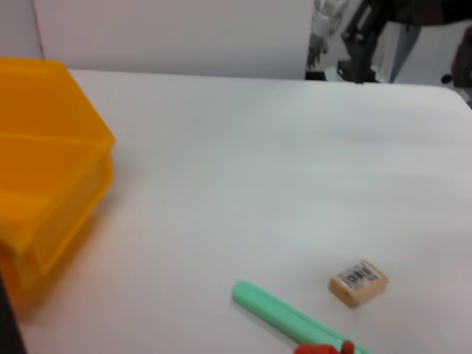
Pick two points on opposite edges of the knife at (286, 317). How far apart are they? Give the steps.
True span: about 1.6 cm
Endpoints: (280, 330), (293, 307)
Span in pixels = sqrt((293 - 280)^2 + (330 - 307)^2) = 26 px
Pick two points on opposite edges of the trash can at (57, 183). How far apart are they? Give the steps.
True span: about 15.7 cm
Endpoints: (57, 62), (57, 279)
Span in pixels = 279 - 62 = 217 px
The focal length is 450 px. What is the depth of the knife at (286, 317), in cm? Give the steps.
Depth = focal length * true span / span in pixels = 450 * 1.6 / 26 = 27.7 cm
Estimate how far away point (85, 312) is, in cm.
29.0
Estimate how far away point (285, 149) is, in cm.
48.0
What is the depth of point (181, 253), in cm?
33.8
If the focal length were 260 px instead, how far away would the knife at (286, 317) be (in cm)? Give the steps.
Depth = focal length * true span / span in pixels = 260 * 1.6 / 26 = 16.0 cm
